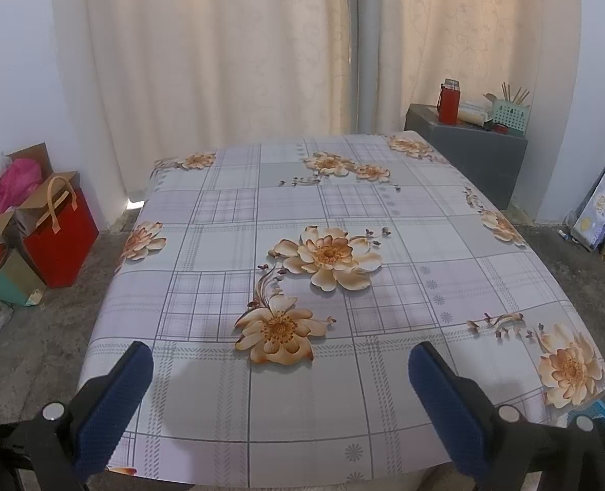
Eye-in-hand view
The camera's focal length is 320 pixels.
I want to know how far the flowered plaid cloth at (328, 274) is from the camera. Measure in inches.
13.1
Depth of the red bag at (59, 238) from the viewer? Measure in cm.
84.5
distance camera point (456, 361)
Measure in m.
0.248
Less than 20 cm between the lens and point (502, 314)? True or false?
false
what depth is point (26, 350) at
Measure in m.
0.656
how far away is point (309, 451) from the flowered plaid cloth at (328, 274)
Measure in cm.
18.4
